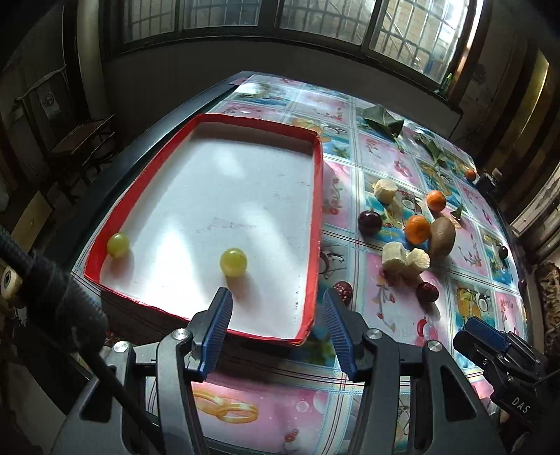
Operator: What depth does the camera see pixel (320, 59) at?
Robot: That's 88.5cm.
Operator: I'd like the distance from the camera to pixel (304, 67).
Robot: Approximately 94.0cm.
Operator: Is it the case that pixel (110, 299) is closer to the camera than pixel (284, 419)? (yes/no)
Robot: No.
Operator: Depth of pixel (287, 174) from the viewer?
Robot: Roughly 26.7cm from the viewpoint.
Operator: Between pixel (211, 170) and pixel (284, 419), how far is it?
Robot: About 27.3cm apart.
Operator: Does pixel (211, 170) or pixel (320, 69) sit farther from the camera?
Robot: Pixel (320, 69) is the farther one.
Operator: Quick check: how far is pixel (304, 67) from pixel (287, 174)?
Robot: ~111.8cm
